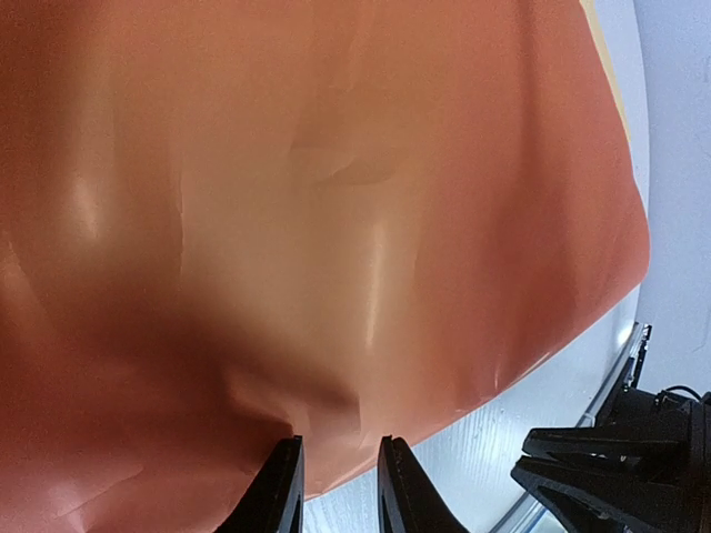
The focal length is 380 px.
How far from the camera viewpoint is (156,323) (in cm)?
7.6

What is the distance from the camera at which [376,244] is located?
4.45 inches

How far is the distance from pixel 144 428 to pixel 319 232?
0.067m

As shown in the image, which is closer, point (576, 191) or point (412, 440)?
point (412, 440)

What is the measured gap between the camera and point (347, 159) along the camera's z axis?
0.338 feet

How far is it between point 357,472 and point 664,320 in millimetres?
674

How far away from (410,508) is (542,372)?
0.712 ft

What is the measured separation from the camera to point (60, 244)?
61mm

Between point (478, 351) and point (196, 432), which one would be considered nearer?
point (196, 432)

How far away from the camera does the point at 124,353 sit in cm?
7.2

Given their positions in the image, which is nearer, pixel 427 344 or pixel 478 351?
pixel 427 344

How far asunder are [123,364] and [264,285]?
0.039 m

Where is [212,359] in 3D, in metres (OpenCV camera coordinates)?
(-0.032, 0.024, 0.085)

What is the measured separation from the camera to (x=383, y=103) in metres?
0.108

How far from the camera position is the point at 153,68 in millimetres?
69

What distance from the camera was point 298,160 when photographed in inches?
3.72

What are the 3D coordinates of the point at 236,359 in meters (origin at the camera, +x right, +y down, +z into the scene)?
(-0.027, 0.025, 0.089)
